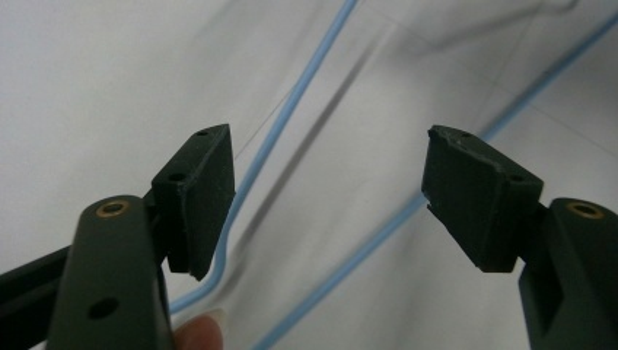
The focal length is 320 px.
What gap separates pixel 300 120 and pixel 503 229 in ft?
0.353

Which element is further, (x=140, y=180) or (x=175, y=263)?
(x=140, y=180)

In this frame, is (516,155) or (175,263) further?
(516,155)

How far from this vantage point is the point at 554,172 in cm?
16.8

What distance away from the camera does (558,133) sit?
0.175 m

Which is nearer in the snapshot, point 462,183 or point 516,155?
point 462,183

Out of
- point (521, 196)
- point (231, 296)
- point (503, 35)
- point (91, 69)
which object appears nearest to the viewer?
point (521, 196)

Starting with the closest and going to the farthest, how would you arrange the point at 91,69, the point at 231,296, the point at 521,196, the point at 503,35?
the point at 521,196, the point at 231,296, the point at 91,69, the point at 503,35

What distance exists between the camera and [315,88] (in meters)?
0.170

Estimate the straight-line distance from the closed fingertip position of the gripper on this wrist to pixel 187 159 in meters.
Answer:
0.044

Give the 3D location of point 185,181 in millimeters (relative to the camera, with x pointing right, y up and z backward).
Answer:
(-29, -2, -75)

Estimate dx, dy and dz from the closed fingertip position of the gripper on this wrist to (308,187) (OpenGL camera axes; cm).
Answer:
(-0.5, -1.1, -4.6)

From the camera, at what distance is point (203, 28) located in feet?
0.572

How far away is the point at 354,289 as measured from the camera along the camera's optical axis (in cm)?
14.1

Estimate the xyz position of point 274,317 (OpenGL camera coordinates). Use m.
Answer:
(-0.015, -0.061, -0.135)

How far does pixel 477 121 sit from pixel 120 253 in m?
0.176

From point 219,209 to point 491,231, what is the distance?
2.96 inches

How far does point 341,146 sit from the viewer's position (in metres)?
0.161

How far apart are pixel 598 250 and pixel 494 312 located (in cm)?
10.1

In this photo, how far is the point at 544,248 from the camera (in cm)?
7.0

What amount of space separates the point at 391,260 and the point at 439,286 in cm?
2.5

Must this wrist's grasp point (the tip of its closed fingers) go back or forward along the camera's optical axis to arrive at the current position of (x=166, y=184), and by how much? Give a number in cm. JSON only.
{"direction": "back", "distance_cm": 3.4}

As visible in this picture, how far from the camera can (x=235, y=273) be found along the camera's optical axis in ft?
0.455

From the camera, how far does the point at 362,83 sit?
17.3 centimetres

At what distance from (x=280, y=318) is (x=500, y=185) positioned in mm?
101

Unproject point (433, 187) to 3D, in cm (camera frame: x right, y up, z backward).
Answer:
(4.2, -0.4, -10.6)

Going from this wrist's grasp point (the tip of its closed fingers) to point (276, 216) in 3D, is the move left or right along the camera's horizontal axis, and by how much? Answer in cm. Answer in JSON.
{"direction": "left", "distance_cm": 2.0}
